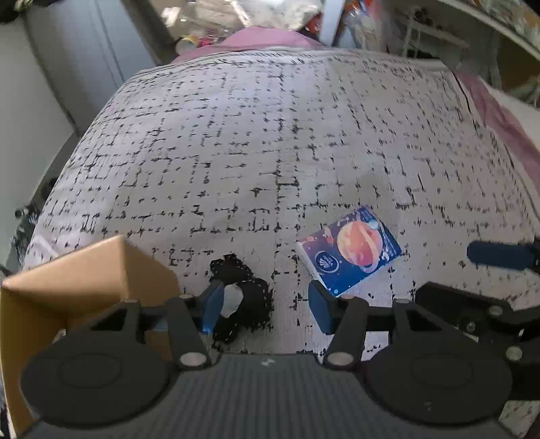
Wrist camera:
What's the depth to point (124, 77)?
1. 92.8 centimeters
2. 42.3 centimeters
1.

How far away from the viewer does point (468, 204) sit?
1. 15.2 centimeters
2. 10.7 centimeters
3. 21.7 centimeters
3.

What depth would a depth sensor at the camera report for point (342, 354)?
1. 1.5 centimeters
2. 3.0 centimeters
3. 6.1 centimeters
3.

